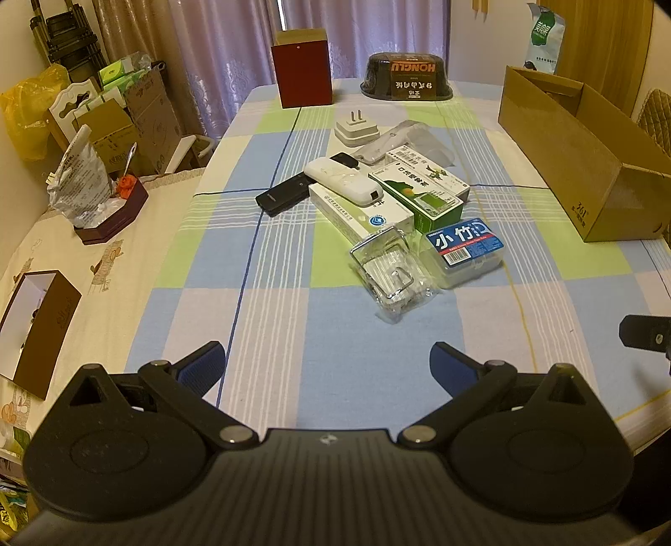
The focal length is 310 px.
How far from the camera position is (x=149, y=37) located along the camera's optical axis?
1.154m

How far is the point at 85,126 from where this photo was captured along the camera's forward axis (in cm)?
71.8

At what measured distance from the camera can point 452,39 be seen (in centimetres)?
111.0

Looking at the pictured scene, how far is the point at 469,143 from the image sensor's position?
46.6 cm

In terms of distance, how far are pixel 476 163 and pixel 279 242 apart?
32.4 cm

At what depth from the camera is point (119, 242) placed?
0.800m

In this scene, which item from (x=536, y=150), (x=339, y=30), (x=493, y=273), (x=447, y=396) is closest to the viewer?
(x=447, y=396)

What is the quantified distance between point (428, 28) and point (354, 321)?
5.046 feet

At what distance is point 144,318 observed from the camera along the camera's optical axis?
12.07 inches

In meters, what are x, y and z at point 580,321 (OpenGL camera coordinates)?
(0.269, -0.056, -0.251)

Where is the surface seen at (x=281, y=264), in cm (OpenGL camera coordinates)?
(-5.1, 0.4, -33.7)

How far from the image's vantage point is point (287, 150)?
0.485m

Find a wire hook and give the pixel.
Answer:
(390,269)

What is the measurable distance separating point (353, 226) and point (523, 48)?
0.827 m

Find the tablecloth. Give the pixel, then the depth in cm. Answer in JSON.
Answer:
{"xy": [318, 319], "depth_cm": 29.1}

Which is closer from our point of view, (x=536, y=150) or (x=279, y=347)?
(x=279, y=347)

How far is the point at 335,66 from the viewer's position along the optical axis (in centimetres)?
135.6

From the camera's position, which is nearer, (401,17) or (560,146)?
(560,146)

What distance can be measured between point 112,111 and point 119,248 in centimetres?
50.6
